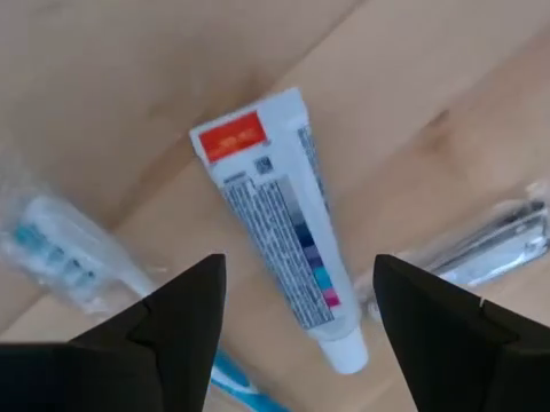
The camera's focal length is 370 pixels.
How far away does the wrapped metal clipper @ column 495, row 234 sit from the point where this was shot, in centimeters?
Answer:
~14.5 centimeters
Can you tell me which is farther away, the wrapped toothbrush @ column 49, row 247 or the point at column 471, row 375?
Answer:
The wrapped toothbrush @ column 49, row 247
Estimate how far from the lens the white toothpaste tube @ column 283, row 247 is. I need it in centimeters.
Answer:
~12.3 centimeters
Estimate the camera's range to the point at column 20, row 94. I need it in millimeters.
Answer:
~104 millimeters
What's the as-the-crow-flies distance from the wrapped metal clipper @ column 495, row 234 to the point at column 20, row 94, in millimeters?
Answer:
~169 millimeters
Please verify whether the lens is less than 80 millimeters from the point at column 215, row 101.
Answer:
No
